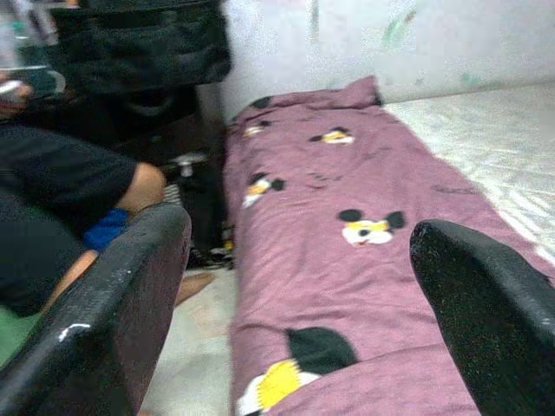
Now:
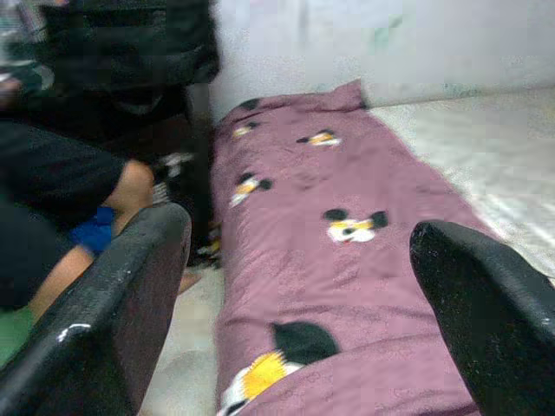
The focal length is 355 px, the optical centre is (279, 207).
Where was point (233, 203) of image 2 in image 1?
[246, 203]
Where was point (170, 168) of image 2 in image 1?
[183, 169]
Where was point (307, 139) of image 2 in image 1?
[320, 137]
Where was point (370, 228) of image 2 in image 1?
[387, 229]
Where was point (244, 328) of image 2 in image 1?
[259, 334]
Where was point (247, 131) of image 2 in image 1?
[259, 130]
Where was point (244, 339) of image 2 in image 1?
[259, 345]
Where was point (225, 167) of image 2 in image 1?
[238, 167]
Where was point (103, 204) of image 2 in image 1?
[116, 207]
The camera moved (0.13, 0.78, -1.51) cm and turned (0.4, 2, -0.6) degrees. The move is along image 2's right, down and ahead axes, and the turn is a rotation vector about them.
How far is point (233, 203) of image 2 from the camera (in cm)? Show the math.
In image 1: (246, 203)
Lens distortion: small
Corrected for the turn = (246, 203) rotated by (-0.4, -2, 0.6) degrees = (233, 205)
Disparity in y = 205 - 203 = 2 px, too small to triangulate
Depth ≈ 88.8 cm
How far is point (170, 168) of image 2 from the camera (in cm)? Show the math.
In image 1: (183, 169)
Lens distortion: small
Corrected for the turn = (183, 169) rotated by (-0.4, -2, 0.6) degrees = (170, 170)
Disparity in y = 170 - 168 = 2 px, too small to triangulate
Depth ≈ 112.4 cm
